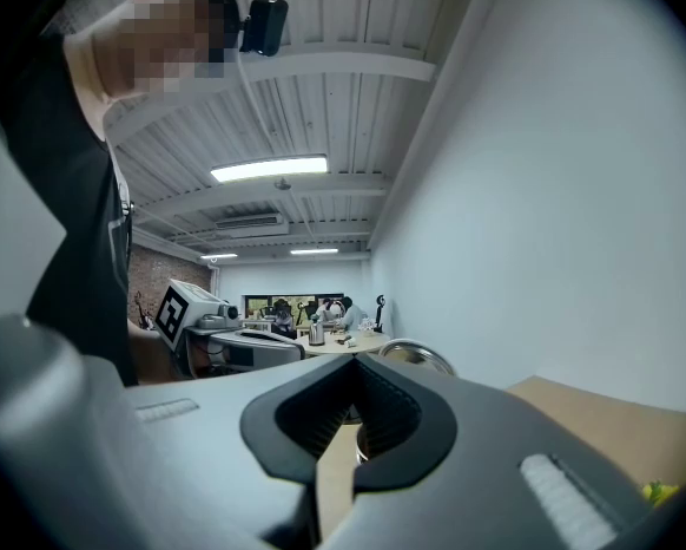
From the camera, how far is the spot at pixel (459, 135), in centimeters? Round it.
82 cm
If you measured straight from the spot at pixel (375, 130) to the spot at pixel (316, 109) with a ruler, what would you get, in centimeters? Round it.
65 cm
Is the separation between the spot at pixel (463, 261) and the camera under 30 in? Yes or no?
No
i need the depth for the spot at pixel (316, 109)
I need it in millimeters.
1286 mm
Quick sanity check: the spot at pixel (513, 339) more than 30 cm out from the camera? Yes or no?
Yes
